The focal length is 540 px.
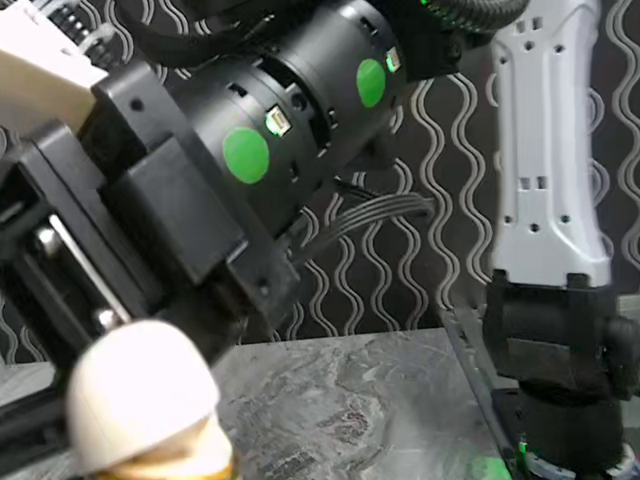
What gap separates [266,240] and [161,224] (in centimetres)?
2.5

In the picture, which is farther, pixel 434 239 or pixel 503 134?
pixel 434 239

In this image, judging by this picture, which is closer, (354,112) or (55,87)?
(55,87)

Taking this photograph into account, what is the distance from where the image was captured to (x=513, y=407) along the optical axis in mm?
566

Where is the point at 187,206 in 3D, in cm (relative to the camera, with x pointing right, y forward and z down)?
(-2.9, 11.2, -0.7)

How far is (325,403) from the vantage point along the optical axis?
609 millimetres

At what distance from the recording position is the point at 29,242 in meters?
0.115

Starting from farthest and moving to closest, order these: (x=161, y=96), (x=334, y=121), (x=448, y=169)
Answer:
1. (x=448, y=169)
2. (x=334, y=121)
3. (x=161, y=96)

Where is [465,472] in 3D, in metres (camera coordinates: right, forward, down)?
(0.109, 0.503, 0.176)

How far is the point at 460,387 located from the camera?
2.039 ft

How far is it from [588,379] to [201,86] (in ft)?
1.156

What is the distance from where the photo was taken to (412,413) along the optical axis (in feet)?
1.914

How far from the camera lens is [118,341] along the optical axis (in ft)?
0.242

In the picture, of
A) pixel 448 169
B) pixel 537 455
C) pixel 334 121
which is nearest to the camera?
pixel 334 121

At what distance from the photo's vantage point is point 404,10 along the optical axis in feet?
0.671

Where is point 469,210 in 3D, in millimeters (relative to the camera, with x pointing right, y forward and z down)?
(174, 754, -39)

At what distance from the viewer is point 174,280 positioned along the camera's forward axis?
11.9cm

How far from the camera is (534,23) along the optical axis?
40.6 cm

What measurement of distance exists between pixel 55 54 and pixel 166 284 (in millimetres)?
63

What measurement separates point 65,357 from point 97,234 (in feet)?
0.138

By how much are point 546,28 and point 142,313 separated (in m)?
0.366

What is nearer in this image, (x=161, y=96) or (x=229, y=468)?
(x=229, y=468)

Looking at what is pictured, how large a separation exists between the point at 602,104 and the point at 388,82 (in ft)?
2.002
